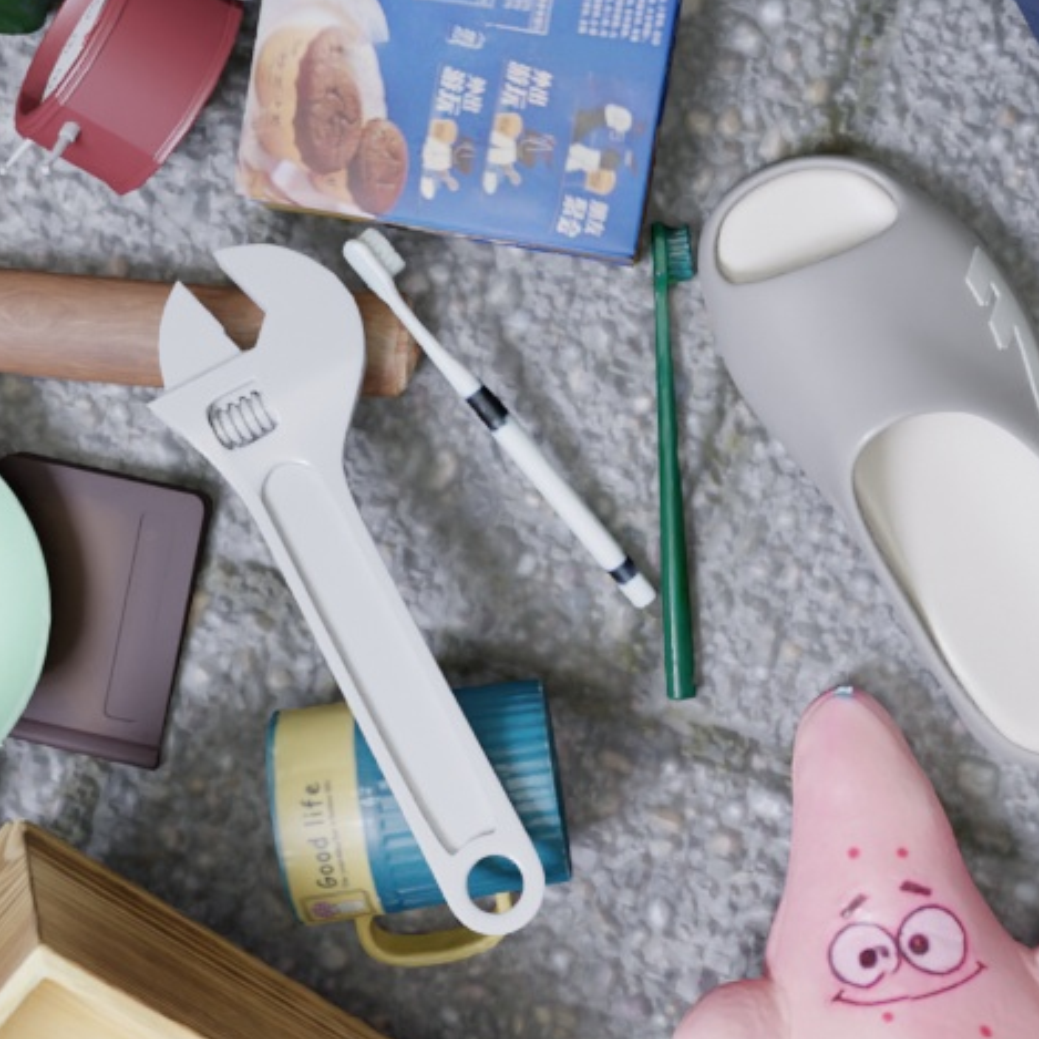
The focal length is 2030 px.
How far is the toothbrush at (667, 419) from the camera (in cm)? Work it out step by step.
Edge pixels: (670, 223), (677, 699)
Actual size across the line of sight ≈ 18.9 cm
Size in the image = sqrt((677 - 670)^2 + (699 - 223)^2) = 476 px
Distance from the camera = focal length * actual size / size in the image = 2030 * 18.9 / 476 = 80.6 cm
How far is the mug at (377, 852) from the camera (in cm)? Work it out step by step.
Edge pixels: (271, 825), (567, 825)
Actual size across the line of sight ≈ 11.5 cm
Size in the image = 567 - 271 = 296 px
Distance from the camera = focal length * actual size / size in the image = 2030 * 11.5 / 296 = 78.9 cm
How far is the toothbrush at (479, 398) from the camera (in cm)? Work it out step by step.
Edge pixels: (355, 237), (651, 606)
Actual size across the line of sight ≈ 18.5 cm
Size in the image = sqrt((651 - 355)^2 + (606 - 237)^2) = 473 px
Distance from the camera = focal length * actual size / size in the image = 2030 * 18.5 / 473 = 79.4 cm
